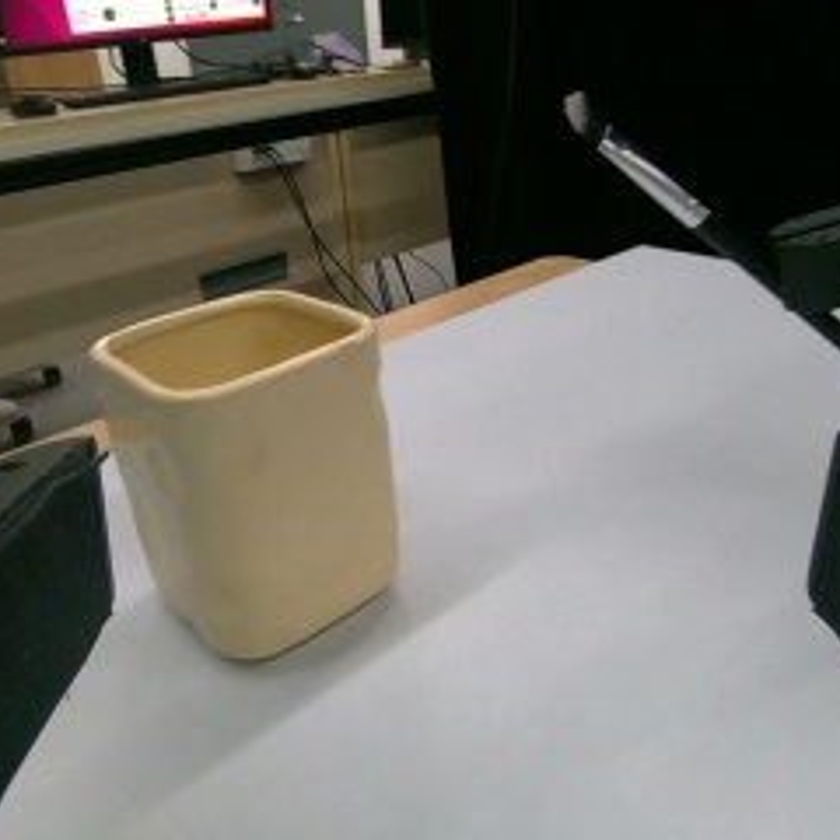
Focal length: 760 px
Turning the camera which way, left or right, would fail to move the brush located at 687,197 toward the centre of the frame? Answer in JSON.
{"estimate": "left"}
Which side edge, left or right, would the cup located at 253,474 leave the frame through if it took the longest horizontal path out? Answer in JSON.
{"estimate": "right"}
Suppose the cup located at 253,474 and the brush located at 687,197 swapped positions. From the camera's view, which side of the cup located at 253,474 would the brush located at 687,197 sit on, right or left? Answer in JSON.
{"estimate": "left"}
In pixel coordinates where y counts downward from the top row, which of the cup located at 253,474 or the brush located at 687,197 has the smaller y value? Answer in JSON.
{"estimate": "the brush"}
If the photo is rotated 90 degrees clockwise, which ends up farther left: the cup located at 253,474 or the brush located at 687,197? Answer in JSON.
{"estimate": "the cup"}
